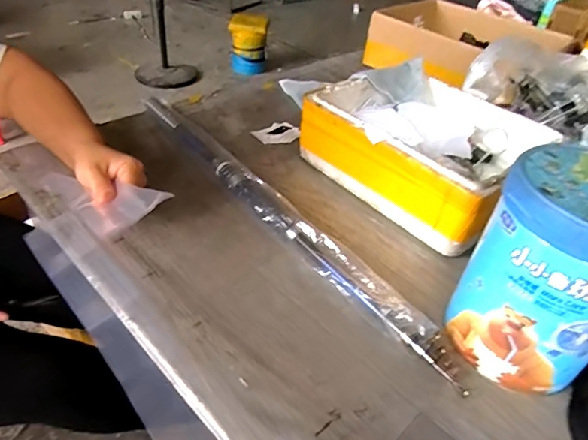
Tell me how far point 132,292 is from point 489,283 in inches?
13.22

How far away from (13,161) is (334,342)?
0.484 m

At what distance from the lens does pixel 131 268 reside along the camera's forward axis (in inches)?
18.37

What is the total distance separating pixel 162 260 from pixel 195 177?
14.8 centimetres

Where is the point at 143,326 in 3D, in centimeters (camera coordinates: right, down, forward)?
(-14.1, 10.0, 41.2)

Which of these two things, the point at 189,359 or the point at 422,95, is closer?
the point at 189,359

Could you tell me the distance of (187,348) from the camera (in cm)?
39.7

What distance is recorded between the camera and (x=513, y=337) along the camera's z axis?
0.361 metres

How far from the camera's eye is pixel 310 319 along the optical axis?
1.443 ft

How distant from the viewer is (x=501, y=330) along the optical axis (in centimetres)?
36.8

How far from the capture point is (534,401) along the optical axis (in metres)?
0.388

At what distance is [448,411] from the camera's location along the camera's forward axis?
373 millimetres

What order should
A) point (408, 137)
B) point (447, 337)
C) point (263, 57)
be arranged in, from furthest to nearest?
1. point (263, 57)
2. point (408, 137)
3. point (447, 337)

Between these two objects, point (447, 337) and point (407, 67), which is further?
point (407, 67)

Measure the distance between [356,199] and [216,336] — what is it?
27.1 cm

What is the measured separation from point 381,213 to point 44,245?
39.2 cm

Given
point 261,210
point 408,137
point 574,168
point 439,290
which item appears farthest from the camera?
point 408,137

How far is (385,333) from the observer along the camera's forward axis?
42.4 cm

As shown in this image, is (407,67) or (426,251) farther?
(407,67)

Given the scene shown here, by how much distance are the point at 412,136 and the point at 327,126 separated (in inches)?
4.60

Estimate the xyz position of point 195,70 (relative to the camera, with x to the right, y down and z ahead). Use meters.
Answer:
(-0.533, -0.815, 2.392)

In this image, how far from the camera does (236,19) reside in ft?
7.973

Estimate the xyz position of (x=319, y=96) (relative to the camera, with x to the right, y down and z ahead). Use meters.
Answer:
(0.035, -0.170, 0.606)
